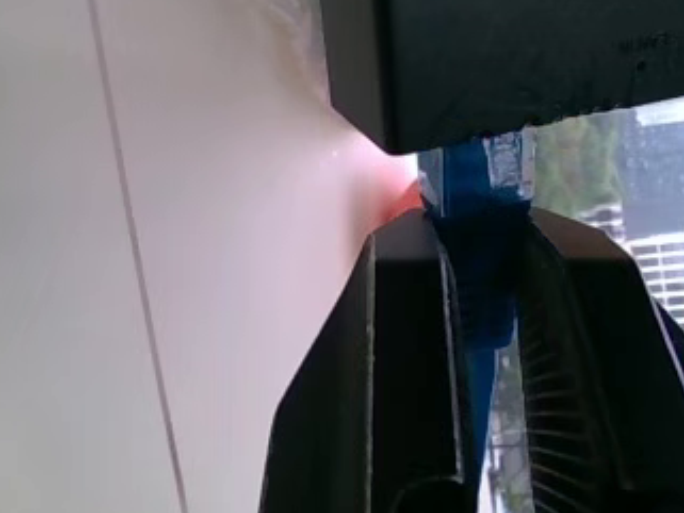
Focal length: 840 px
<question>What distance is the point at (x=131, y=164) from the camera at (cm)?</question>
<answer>28.0</answer>
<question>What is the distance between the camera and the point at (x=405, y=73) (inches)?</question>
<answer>2.9</answer>
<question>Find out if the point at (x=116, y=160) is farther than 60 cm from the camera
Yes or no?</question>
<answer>No.</answer>
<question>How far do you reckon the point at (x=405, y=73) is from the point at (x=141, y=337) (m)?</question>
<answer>0.226</answer>
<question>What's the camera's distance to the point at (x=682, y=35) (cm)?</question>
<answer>7.7</answer>
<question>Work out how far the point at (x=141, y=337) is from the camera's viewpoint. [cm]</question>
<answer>28.3</answer>
